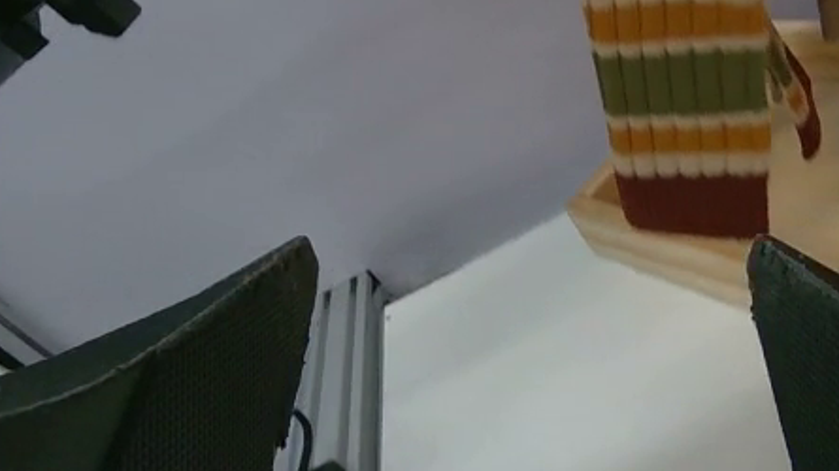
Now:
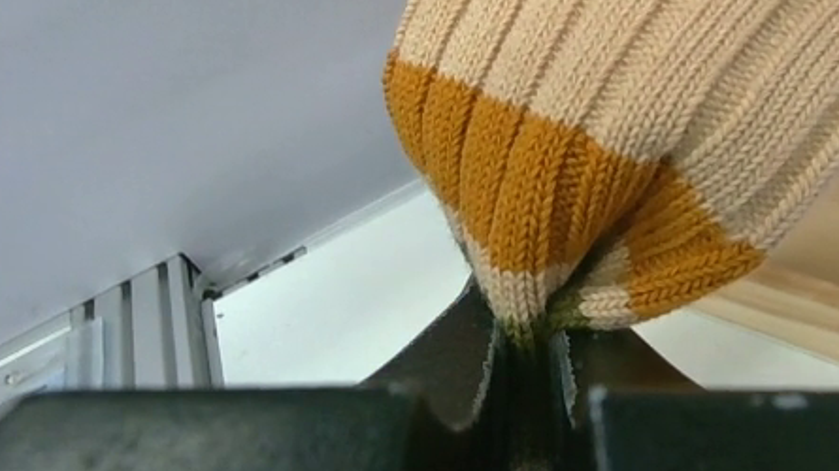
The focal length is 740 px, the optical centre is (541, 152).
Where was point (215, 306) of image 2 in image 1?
[386, 310]
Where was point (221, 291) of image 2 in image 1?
[394, 299]
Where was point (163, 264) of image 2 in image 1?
[354, 278]
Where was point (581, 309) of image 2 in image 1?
moved
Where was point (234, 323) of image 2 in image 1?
[398, 323]
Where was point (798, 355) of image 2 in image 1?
out of view
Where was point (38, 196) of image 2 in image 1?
[265, 217]
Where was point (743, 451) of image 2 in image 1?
on the gripper
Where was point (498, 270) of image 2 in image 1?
moved
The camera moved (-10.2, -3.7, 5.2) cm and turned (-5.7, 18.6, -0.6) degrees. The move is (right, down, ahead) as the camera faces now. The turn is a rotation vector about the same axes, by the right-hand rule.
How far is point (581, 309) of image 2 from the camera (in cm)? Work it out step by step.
Same point in image 1: it moved, so can't triangulate
Depth by eye ≈ 9.7 cm
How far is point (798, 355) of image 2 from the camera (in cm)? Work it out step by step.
Same point in image 1: out of view, so can't triangulate
Depth by eye ≈ 39.4 cm
